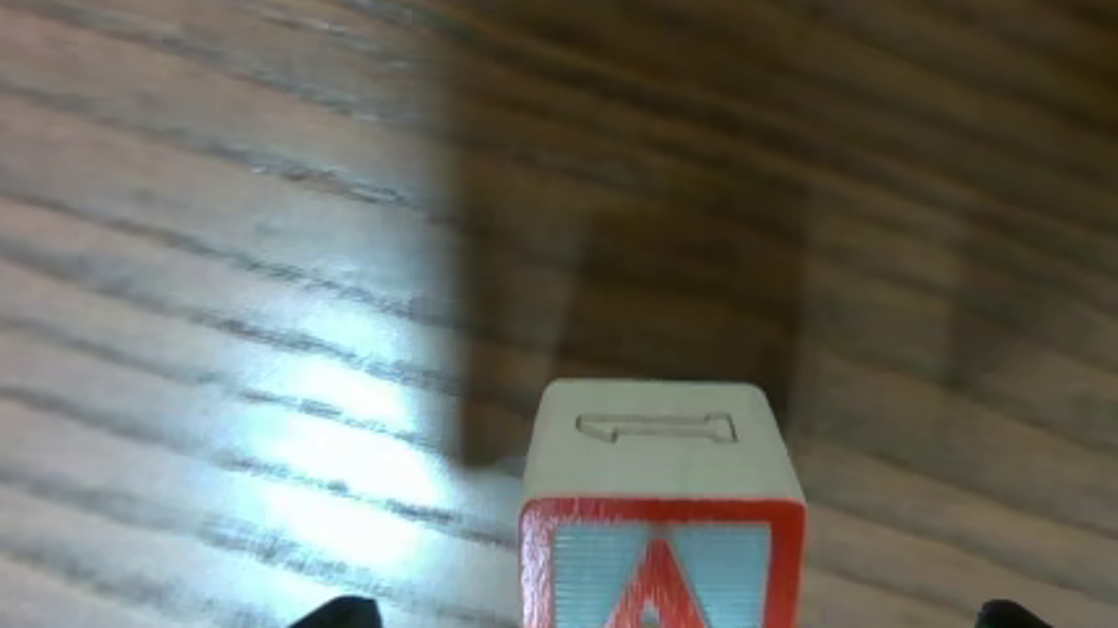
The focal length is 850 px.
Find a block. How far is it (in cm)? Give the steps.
Position in the image: (665, 506)
Edge pixels: (522, 553), (801, 553)
Size in pixels = 801 - 522 = 279 px
Physical size ≈ 2.9 cm
Distance = focal length · physical size / size in pixels = 850 · 2.9 / 279 = 8.8 cm
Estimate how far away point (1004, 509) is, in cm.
12.5
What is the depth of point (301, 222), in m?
0.104
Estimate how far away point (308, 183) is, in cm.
10.3
